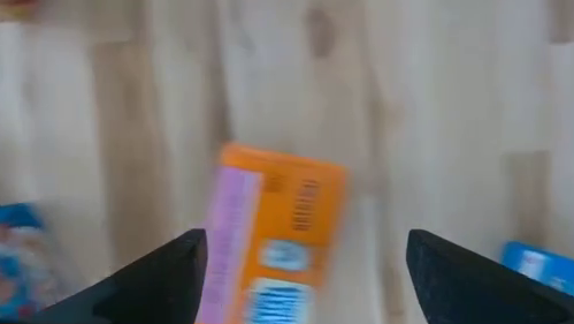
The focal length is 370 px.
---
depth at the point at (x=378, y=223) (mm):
251
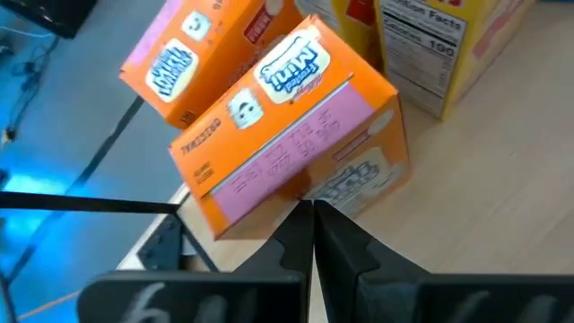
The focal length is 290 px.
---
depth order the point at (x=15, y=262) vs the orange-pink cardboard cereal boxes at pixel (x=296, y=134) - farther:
point at (x=15, y=262)
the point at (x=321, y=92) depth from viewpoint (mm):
81
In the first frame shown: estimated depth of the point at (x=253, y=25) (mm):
247
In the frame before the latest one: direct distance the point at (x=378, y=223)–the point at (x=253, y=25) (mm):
155
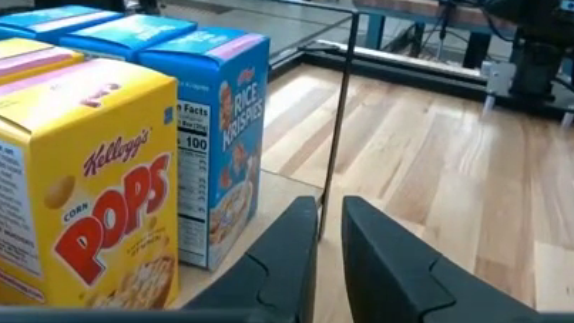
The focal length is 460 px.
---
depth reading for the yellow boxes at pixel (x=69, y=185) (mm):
155
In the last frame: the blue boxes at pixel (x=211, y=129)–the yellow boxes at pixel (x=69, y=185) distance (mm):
79
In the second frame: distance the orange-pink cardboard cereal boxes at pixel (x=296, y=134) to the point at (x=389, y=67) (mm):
110
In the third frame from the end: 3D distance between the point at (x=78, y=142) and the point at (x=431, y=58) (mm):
239
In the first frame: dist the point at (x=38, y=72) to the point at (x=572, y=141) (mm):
360
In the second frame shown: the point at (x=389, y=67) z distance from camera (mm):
165
